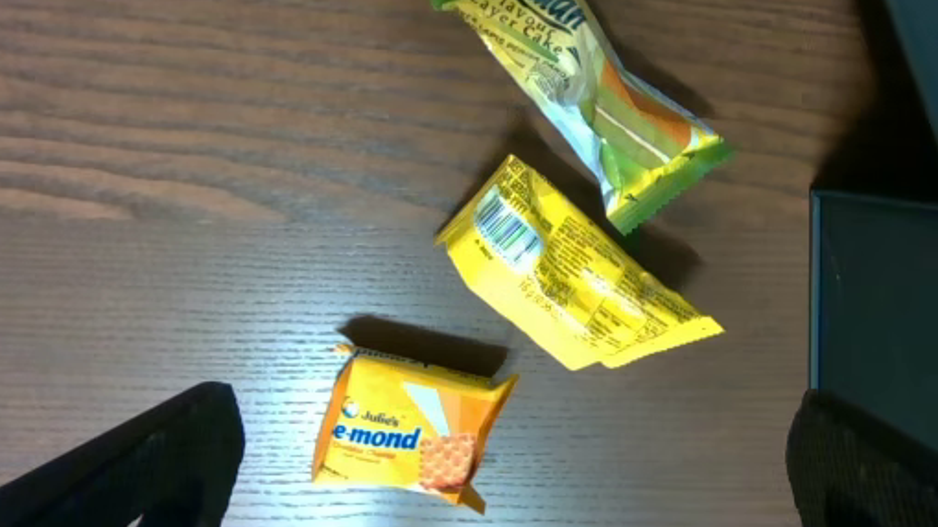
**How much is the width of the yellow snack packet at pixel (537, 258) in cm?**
~4.9 cm.

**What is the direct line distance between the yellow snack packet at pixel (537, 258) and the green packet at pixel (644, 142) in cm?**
~5.8 cm.

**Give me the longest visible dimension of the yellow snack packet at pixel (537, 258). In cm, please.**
~9.6 cm.

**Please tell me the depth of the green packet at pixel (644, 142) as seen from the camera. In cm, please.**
~22.1 cm.

